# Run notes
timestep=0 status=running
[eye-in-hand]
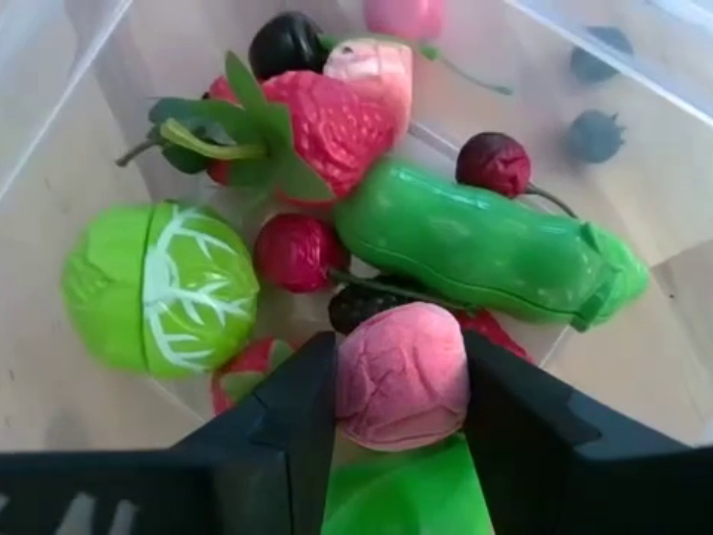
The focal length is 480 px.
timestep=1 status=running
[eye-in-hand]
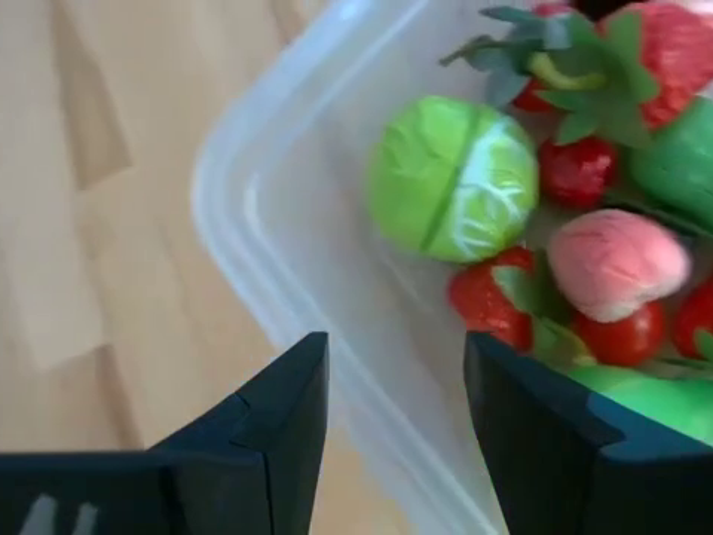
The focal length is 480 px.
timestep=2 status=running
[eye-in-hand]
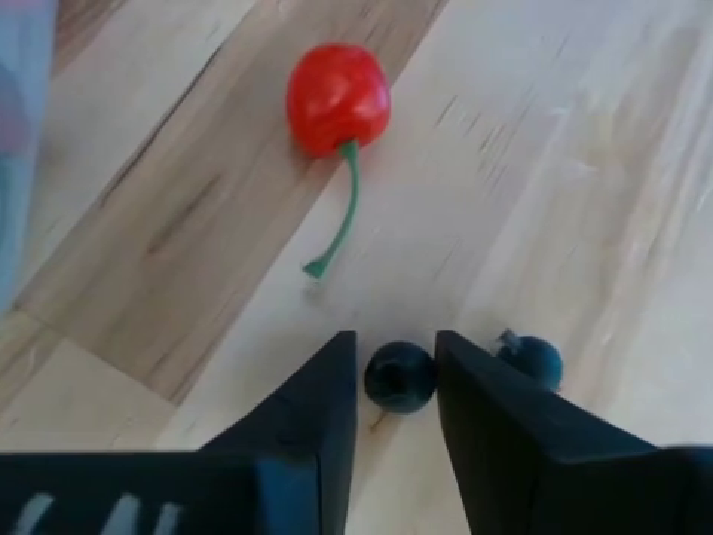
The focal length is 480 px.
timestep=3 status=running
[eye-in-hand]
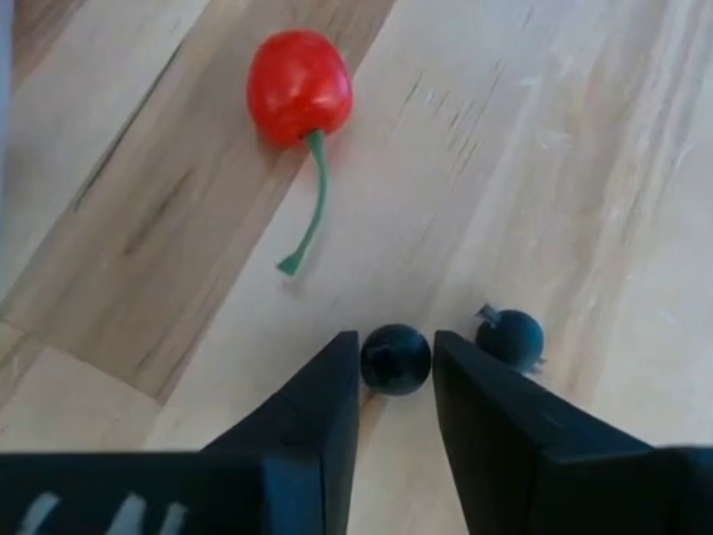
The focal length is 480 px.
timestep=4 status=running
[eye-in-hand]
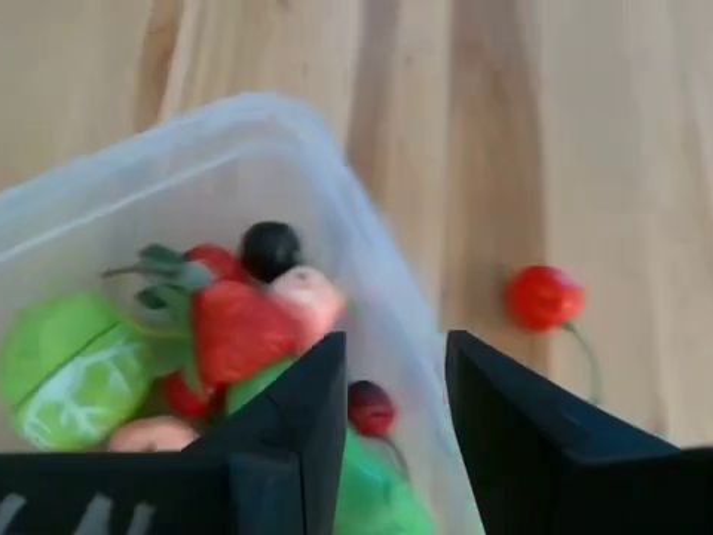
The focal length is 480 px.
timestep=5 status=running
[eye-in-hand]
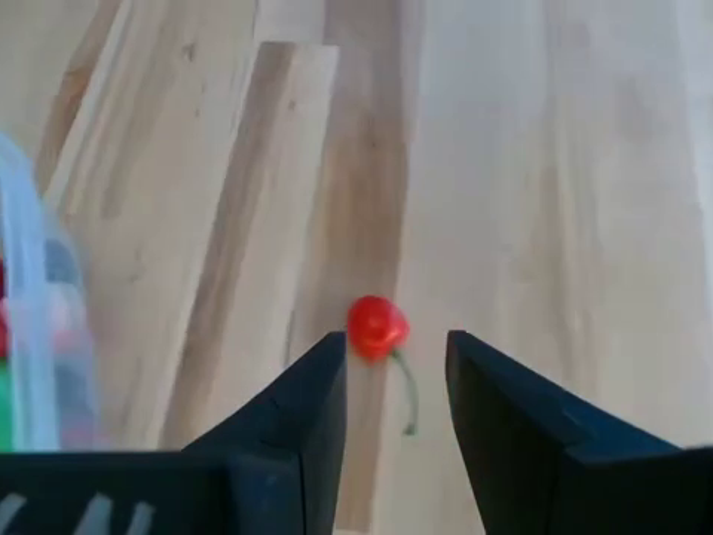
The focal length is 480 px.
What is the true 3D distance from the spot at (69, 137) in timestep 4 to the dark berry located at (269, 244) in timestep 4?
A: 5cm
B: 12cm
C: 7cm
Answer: B
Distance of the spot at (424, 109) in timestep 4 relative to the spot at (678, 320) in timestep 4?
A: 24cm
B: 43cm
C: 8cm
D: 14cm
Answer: D
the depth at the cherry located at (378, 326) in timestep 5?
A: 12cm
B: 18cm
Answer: B
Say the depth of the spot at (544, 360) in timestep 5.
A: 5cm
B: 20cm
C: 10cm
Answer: B
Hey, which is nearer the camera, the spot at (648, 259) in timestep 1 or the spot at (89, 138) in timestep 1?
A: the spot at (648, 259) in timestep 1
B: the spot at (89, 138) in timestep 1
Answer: A
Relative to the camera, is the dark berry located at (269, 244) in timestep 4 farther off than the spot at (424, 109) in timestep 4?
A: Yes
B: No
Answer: B
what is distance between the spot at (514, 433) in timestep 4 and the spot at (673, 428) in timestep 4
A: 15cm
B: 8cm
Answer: A
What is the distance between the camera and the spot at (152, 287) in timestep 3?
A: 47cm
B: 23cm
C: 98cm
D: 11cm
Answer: D
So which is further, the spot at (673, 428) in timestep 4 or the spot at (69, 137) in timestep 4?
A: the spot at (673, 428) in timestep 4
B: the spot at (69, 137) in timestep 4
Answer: B
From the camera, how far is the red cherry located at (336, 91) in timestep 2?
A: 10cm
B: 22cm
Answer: A
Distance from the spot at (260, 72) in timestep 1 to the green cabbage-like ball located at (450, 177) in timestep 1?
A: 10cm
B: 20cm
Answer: A
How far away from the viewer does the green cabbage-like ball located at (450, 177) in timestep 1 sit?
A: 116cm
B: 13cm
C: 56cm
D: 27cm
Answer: B
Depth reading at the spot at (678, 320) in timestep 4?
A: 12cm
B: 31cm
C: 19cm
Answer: C
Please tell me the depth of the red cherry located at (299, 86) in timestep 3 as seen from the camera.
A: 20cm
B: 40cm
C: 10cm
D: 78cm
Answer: C
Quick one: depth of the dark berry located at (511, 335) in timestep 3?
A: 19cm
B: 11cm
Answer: B
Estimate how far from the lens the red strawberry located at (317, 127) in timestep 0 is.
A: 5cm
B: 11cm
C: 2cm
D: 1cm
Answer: B
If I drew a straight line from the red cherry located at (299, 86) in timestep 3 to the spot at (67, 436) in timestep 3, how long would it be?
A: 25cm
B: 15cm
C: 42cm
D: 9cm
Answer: D
